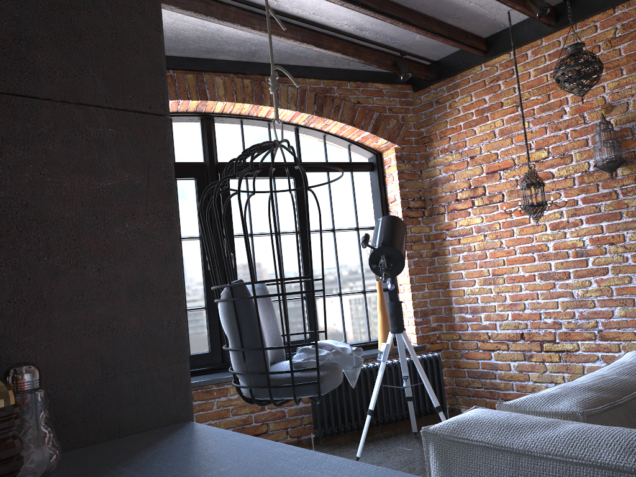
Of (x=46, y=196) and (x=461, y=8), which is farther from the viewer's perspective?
(x=461, y=8)

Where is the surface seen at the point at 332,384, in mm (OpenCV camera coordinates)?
(61, 595, 2296)

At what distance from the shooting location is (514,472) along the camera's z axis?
1.22 m

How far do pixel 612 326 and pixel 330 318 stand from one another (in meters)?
38.7

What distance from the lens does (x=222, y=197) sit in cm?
411

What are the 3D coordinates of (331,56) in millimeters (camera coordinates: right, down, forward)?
(99, -1371, 4063)

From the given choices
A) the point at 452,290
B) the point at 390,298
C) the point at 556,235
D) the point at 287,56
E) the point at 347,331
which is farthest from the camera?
the point at 347,331

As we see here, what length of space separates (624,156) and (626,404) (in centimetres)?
226

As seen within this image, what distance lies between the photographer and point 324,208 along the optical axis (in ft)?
139

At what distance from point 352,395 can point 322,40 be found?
2406mm

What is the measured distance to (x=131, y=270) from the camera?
33.4 inches

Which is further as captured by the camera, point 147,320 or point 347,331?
point 347,331

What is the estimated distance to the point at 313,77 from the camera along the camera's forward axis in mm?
4215

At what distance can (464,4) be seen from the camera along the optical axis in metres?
3.48

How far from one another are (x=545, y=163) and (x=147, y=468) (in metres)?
3.65

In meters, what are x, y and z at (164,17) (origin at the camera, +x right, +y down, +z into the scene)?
(-0.91, -1.34, 3.28)

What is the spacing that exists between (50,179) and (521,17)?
3.73 metres

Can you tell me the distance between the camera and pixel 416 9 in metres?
3.48

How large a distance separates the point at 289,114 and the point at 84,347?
3577 mm

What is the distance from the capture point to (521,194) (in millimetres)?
3875

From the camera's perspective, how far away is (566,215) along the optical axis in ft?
11.9

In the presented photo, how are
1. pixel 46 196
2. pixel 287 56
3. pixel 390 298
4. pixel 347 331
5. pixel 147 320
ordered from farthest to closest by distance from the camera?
pixel 347 331, pixel 287 56, pixel 390 298, pixel 147 320, pixel 46 196

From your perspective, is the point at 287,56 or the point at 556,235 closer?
the point at 556,235
